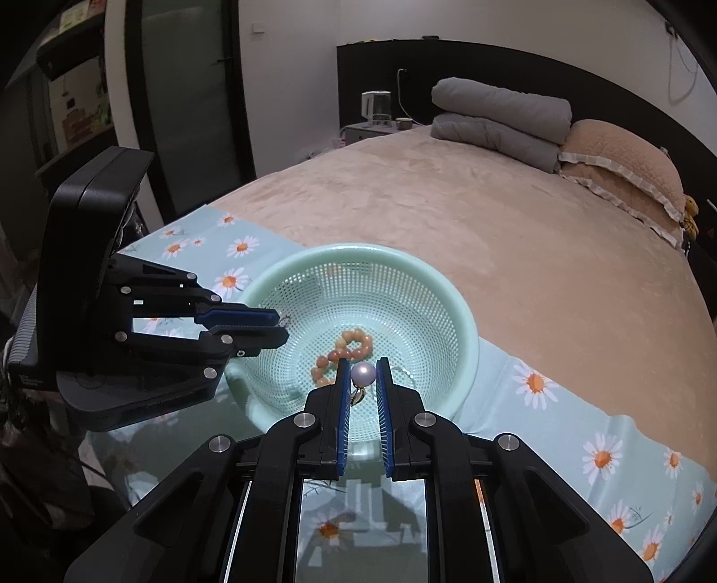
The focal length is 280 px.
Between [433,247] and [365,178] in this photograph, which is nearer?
[433,247]

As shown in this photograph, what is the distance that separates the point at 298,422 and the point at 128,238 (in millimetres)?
1384

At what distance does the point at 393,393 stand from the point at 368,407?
15.9cm

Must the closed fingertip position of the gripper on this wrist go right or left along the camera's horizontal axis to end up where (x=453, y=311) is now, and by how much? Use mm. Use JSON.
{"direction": "right", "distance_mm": 84}

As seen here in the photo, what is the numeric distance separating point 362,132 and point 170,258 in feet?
4.620

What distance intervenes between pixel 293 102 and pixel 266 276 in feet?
6.201

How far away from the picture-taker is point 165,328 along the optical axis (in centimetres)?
31.3

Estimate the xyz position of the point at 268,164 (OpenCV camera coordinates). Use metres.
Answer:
(-0.616, -0.924, 1.676)

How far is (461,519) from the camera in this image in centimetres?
3.9

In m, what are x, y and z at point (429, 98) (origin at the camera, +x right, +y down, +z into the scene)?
(0.439, -1.220, 1.320)

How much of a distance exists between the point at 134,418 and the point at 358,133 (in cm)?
173.5

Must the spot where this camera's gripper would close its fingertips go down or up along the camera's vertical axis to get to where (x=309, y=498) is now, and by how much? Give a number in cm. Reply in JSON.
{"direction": "down", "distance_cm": 13.3}

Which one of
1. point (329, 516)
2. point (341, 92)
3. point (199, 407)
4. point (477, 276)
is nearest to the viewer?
point (329, 516)

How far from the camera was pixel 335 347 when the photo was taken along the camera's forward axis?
28.6cm

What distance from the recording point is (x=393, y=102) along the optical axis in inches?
58.58

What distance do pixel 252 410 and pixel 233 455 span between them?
119mm

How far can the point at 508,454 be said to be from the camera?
5.5 centimetres

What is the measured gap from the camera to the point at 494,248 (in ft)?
1.383

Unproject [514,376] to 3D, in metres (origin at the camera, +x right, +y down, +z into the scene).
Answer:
(0.171, 0.085, 0.257)

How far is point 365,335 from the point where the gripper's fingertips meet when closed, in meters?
0.157

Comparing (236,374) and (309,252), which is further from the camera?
(309,252)

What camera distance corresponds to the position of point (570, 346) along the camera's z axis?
277mm

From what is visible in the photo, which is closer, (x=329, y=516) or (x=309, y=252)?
(x=329, y=516)

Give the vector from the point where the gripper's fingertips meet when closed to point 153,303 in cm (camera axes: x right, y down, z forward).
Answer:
(-12.8, -3.3, 0.8)

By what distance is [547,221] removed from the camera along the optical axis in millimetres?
515

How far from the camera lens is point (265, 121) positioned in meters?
1.477

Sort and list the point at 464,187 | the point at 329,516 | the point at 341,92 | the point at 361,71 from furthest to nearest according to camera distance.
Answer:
the point at 341,92 > the point at 361,71 > the point at 464,187 > the point at 329,516
